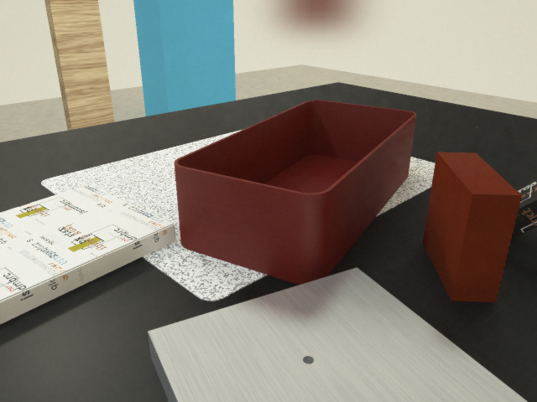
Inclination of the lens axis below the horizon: 24 deg
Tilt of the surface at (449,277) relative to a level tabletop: 90 deg
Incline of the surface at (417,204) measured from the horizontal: 0 deg
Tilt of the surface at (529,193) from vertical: 46 deg
